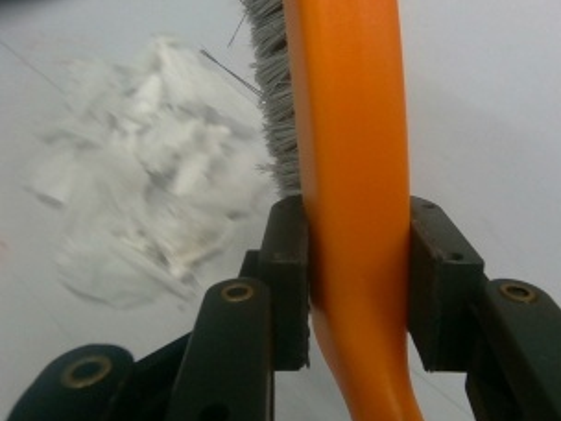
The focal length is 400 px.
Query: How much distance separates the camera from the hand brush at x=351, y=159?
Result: I'd say 0.083 metres.
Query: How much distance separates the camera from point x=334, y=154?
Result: I'd say 0.083 metres.
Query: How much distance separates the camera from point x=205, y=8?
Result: I'd say 0.308 metres.
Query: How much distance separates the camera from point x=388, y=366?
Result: I'd say 0.090 metres.
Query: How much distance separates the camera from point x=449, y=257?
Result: I'd say 0.075 metres.
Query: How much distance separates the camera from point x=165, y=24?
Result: I'd say 0.304 metres.
